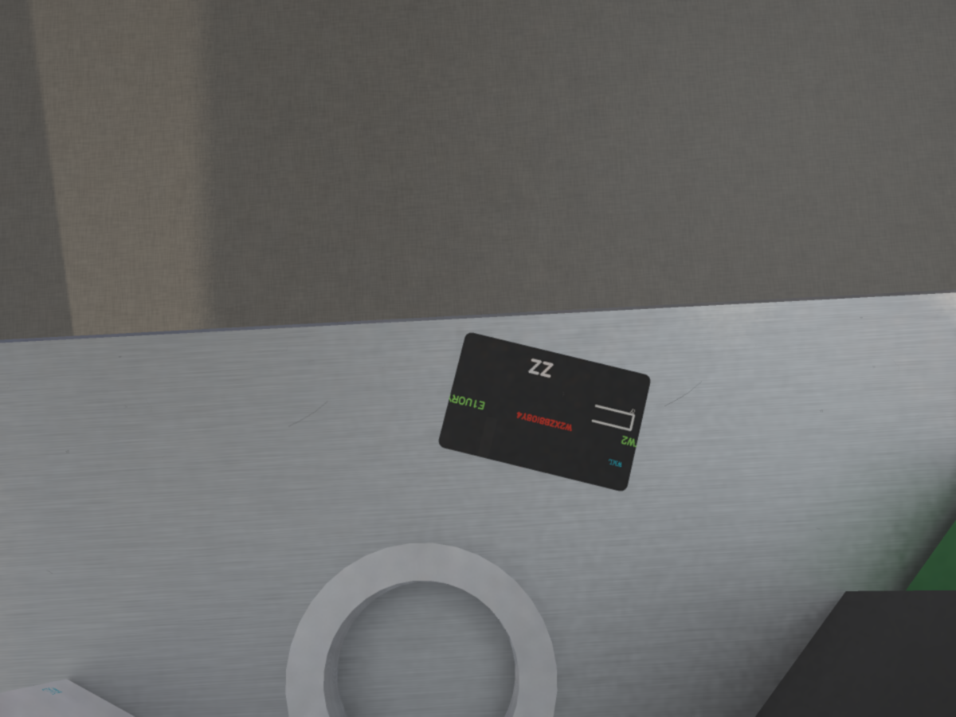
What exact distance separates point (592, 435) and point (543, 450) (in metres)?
0.023

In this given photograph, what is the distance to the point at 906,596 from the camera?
0.429 m

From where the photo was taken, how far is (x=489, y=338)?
0.525 meters

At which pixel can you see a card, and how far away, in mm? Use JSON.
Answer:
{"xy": [545, 411], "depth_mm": 519}

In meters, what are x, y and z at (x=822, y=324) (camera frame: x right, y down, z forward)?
(0.157, -0.015, 0.528)

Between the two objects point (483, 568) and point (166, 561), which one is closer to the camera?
point (483, 568)

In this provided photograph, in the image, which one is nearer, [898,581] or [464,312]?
[898,581]

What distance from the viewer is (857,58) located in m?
1.524

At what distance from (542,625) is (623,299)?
1032 mm

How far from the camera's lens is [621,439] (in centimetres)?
51.6

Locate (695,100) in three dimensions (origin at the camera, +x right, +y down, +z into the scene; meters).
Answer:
(0.283, -0.335, 1.511)

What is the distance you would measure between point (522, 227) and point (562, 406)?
97.6 cm

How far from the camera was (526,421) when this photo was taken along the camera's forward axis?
51.8cm

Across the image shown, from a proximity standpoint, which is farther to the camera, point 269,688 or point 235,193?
point 235,193

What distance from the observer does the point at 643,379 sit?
0.522 m

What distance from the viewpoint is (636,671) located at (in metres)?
0.497

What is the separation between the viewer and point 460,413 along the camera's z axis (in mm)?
518

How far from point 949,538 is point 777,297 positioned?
0.996 meters
